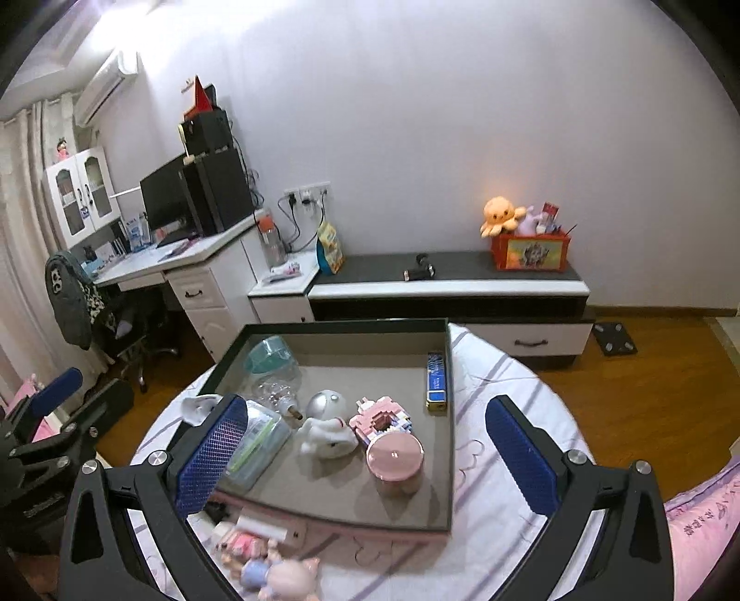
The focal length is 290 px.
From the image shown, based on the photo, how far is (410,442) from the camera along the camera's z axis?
207 mm

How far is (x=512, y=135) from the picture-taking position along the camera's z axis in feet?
3.024

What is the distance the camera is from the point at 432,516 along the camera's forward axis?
195mm

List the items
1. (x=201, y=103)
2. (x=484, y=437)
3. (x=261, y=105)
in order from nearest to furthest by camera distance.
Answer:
(x=484, y=437) → (x=201, y=103) → (x=261, y=105)

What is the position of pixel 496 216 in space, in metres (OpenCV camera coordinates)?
(0.527, -0.403, 1.011)

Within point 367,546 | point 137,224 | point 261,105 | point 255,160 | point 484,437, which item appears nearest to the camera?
point 367,546

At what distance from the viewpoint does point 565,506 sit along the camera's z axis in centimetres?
4.4

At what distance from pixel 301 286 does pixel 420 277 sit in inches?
19.57

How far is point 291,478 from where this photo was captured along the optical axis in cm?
24.6

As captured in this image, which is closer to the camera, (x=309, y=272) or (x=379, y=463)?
(x=379, y=463)

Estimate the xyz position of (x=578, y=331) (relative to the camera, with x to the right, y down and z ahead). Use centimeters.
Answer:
(90.5, 6.1, 95.8)

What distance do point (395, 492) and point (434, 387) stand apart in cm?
12.6

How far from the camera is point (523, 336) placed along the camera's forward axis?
104.3cm

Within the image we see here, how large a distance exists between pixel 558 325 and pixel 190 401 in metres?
1.208

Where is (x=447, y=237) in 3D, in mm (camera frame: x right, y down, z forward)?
(394, -376, 1277)

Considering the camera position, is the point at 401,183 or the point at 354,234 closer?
the point at 401,183

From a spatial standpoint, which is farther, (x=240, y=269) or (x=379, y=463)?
(x=240, y=269)

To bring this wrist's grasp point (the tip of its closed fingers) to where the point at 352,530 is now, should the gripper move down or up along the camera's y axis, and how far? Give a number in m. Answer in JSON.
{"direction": "down", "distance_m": 0.124}

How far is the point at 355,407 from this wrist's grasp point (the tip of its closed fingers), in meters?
0.194

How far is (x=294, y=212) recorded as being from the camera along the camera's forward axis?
4.427 ft

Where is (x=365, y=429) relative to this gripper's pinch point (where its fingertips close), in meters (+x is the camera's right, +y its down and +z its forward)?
(-0.001, 0.069, 0.124)

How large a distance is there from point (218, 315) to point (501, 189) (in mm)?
1376

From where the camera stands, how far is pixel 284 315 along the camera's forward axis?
4.162 feet

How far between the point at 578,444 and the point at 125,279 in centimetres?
184.7

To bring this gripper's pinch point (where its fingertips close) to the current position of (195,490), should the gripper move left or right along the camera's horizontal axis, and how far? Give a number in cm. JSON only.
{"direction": "left", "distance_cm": 5.1}

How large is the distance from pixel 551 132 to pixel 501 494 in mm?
1361

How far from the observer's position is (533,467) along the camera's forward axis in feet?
0.215
